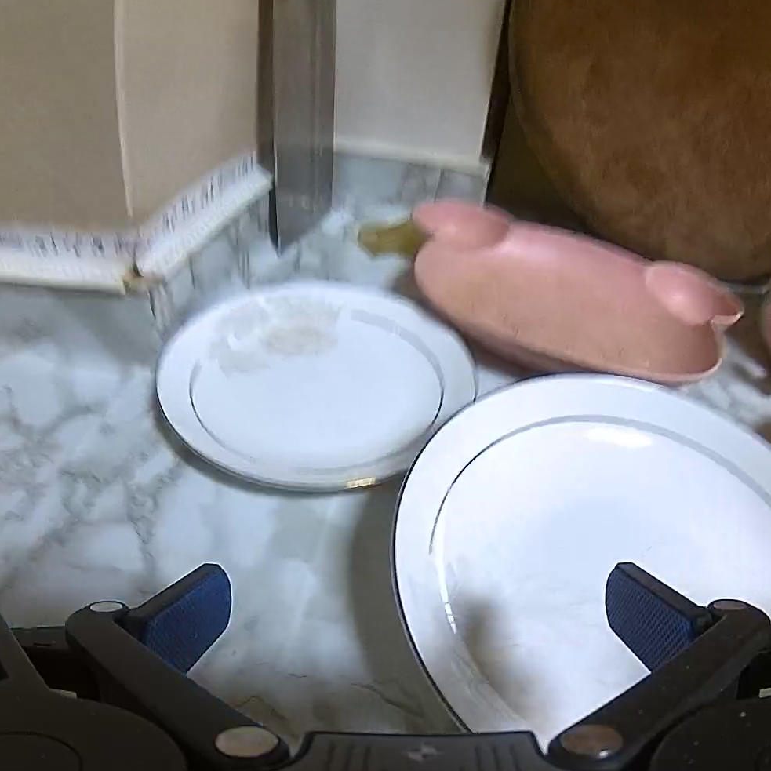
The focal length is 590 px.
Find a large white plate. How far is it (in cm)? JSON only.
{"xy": [622, 533], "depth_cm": 23.9}
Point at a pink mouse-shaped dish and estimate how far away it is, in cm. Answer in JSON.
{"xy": [574, 314], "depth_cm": 38.5}
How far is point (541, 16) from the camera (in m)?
0.338
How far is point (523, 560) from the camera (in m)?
0.225
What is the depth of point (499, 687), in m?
0.184
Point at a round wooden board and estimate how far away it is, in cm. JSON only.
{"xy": [717, 85], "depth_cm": 35.5}
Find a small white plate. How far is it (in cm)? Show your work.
Pixel: (317, 385)
Endpoints: (155, 385), (475, 385)
Size in the image = 475 - 155 = 320 px
Actual size ≈ 16.1 cm
Distance from the camera = focal length * actual size / size in the image = 590 * 16.1 / 320 = 29.7 cm
